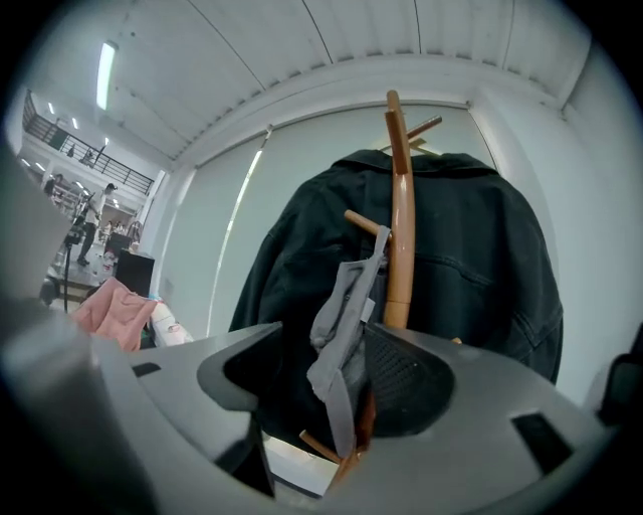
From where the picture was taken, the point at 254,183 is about 109.5 cm away.
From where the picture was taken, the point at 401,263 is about 18.5 cm away.
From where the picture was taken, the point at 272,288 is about 24.7 cm away.
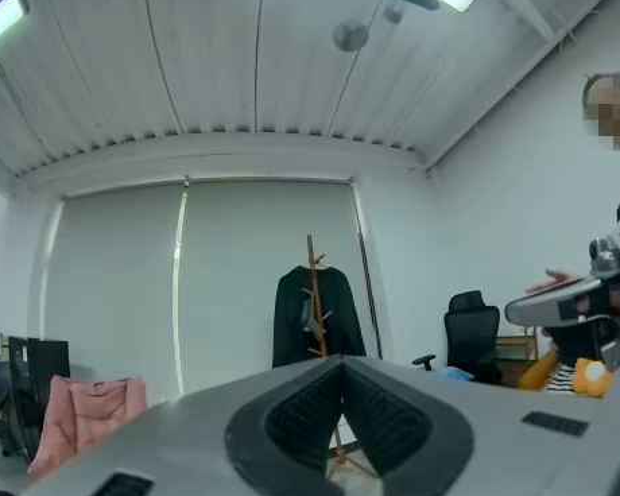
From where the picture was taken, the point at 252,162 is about 198.0 cm away.
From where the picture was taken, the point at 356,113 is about 178.4 cm away.
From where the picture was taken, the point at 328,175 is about 218.1 cm away.
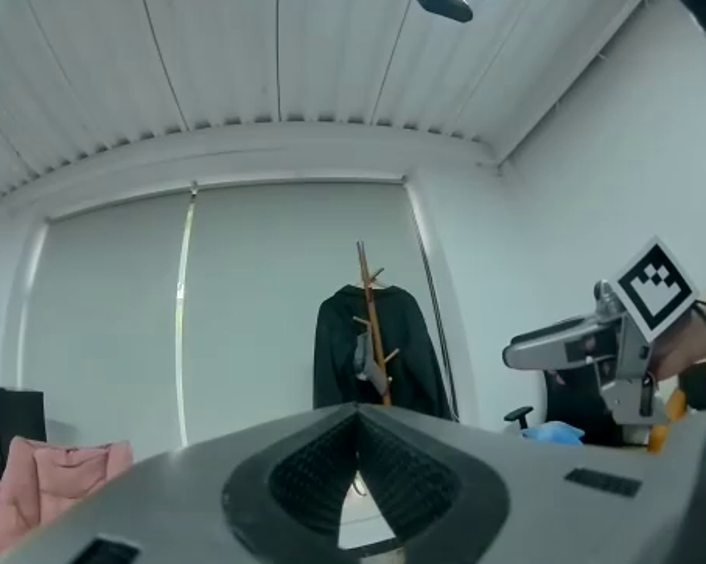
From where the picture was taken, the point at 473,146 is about 196.8 cm away.
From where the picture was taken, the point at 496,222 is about 178.8 cm away.
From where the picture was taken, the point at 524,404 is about 129.6 cm away.
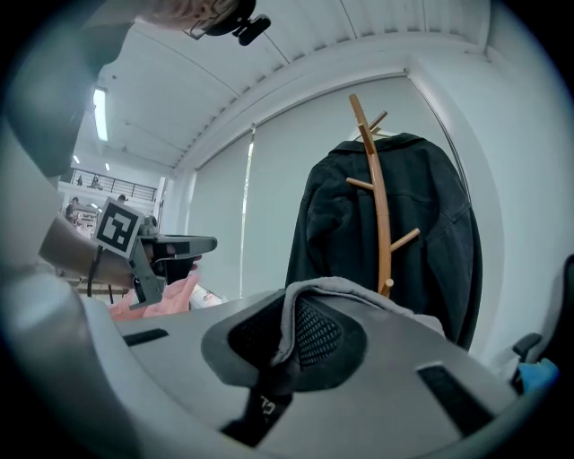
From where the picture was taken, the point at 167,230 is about 257.9 cm away.
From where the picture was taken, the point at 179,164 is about 257.2 cm away.
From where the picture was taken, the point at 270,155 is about 125.3 cm away.
